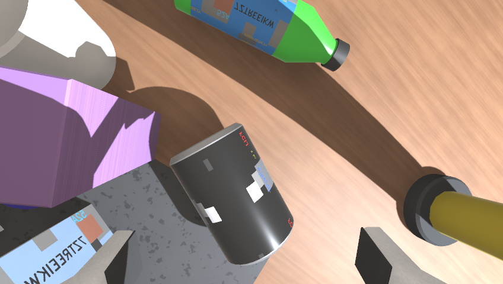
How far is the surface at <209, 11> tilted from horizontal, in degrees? 64
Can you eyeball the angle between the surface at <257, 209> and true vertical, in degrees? 75
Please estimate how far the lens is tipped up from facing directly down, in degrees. 11
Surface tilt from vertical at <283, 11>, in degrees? 84
